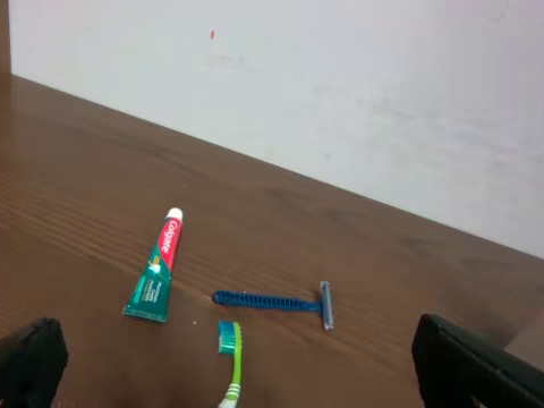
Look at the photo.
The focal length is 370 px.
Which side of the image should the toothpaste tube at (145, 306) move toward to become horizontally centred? right
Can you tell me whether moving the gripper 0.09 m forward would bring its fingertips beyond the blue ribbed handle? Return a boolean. false
